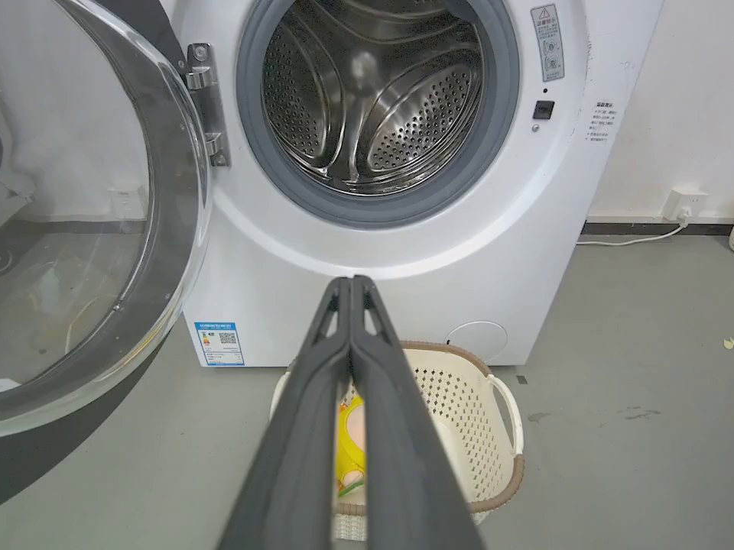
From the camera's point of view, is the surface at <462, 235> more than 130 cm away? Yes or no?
No
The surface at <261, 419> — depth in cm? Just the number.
63.0
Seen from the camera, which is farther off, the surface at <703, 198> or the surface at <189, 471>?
surface at <703, 198>
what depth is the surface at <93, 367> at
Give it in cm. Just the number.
26.4
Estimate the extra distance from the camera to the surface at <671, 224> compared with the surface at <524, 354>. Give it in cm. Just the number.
45.8
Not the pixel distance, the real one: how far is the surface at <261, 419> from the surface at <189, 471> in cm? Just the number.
12.7
